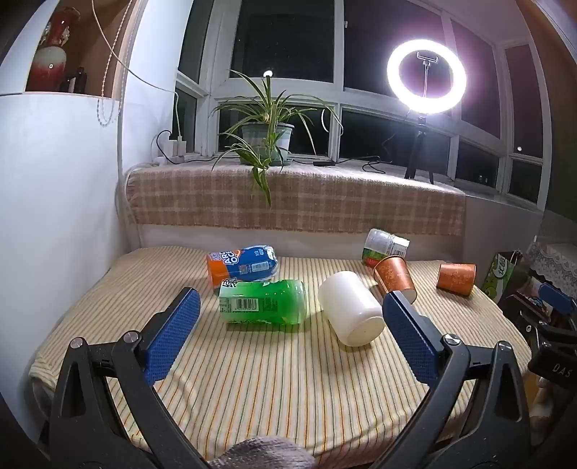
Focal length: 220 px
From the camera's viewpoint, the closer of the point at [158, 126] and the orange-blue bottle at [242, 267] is the orange-blue bottle at [242, 267].
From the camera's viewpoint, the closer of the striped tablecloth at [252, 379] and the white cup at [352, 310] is the striped tablecloth.
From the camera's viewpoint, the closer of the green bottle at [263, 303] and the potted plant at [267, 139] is the green bottle.
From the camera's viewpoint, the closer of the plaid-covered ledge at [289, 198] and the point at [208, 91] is the plaid-covered ledge at [289, 198].
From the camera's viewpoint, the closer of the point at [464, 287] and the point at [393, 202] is the point at [464, 287].
